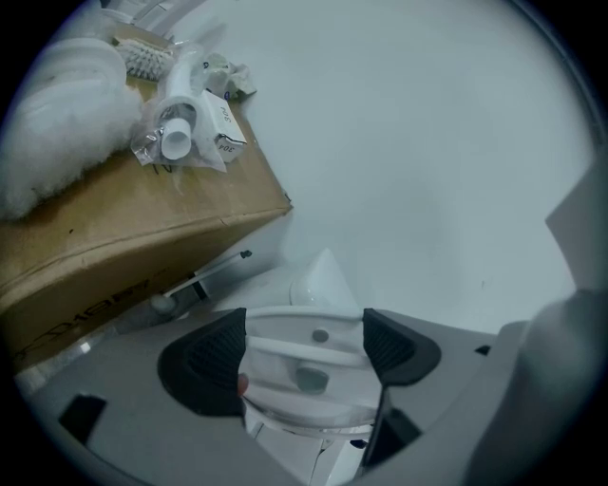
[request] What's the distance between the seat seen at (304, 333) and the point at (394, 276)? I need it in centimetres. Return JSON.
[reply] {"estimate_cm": 28.1}
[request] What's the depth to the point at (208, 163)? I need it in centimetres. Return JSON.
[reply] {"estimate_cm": 14.0}
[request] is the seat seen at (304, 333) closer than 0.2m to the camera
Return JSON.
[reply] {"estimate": true}
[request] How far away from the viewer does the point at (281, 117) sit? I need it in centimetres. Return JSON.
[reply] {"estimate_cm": 27.2}
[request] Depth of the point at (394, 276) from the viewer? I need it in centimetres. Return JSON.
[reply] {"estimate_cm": 30.2}
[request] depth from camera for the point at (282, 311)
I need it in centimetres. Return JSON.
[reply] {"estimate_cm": 12.1}
